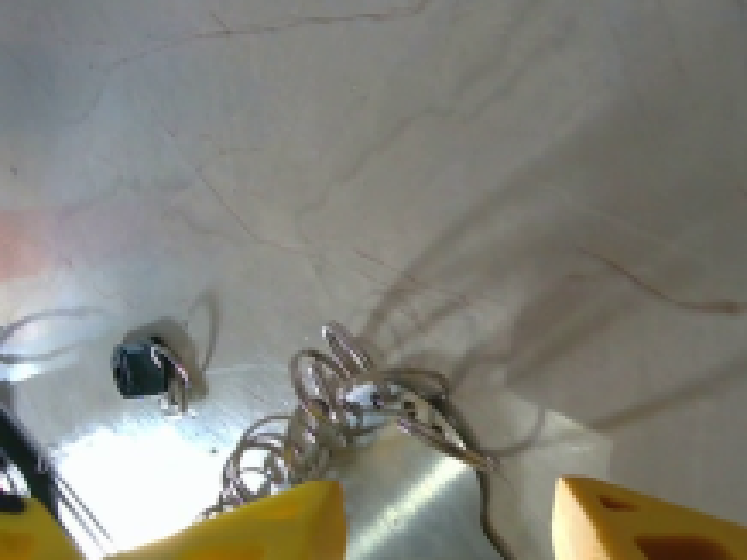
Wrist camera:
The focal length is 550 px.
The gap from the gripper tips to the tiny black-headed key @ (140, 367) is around 15.6 cm.
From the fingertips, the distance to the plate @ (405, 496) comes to 4.5 cm.
